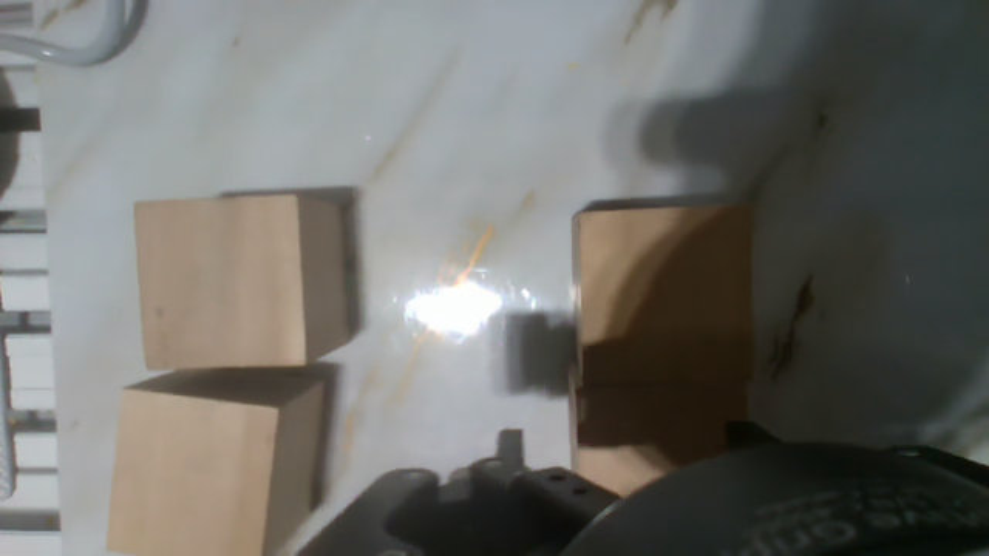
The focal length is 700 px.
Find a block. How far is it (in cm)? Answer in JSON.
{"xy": [238, 254], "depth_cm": 24.5}
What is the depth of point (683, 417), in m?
0.242
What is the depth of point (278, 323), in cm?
24.6
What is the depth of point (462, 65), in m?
0.294
